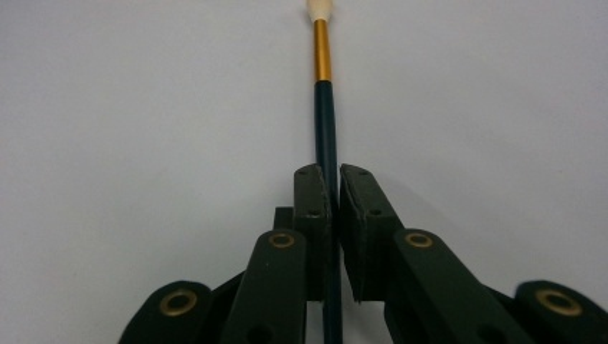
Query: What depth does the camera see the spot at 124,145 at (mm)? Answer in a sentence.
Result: From the viewpoint of this photo, the spot at 124,145 is 118mm away.
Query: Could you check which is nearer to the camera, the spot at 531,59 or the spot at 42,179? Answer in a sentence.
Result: From the camera's viewpoint, the closer of the spot at 531,59 and the spot at 42,179 is the spot at 42,179.
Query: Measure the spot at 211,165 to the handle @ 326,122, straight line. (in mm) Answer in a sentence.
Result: The real-world distance between the spot at 211,165 and the handle @ 326,122 is approximately 46mm.
